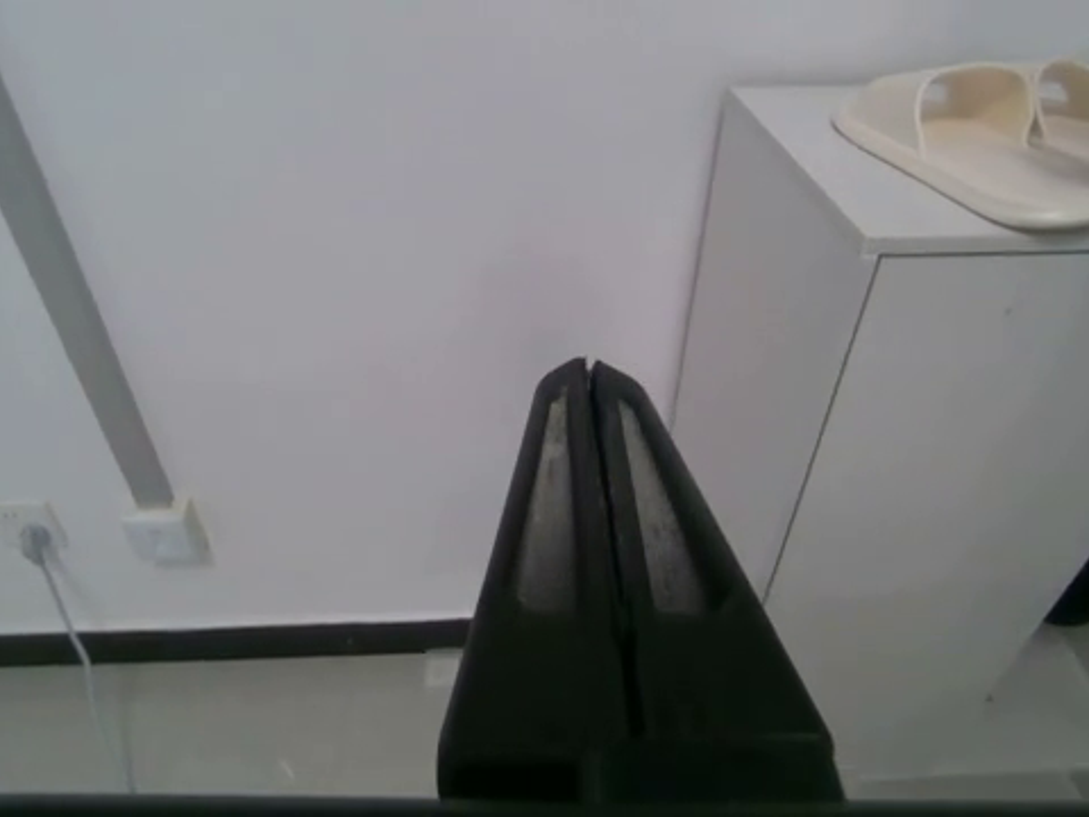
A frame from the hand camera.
In this image, the depth of the white wall socket at (164, 532) is roughly 84cm.
The breadth of the white wall socket at (164, 532) is about 8cm.
The scene depth at the grey strip at (80, 330) is 68cm.
